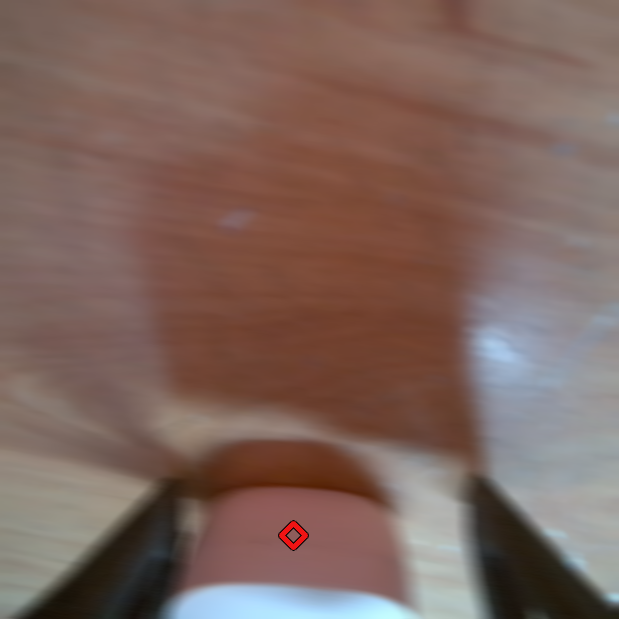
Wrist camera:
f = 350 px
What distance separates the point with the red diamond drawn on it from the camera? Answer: Close to 3.2 inches.
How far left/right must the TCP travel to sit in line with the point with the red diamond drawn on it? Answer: Should be 0.3 inches left.
